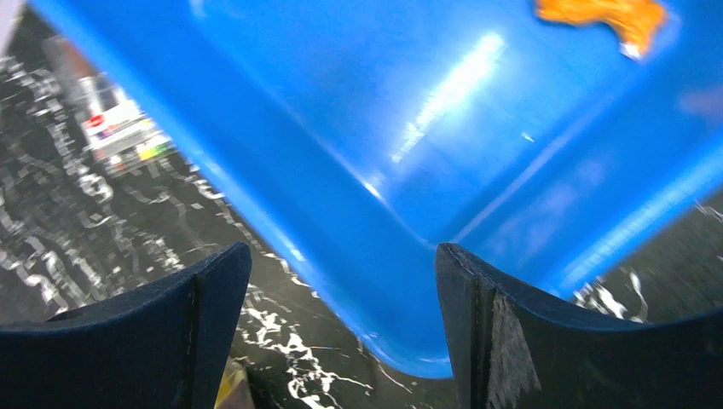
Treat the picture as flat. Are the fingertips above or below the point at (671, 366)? above
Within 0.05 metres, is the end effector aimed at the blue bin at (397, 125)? no
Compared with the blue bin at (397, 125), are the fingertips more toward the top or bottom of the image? bottom
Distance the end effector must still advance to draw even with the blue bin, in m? 0.167 metres
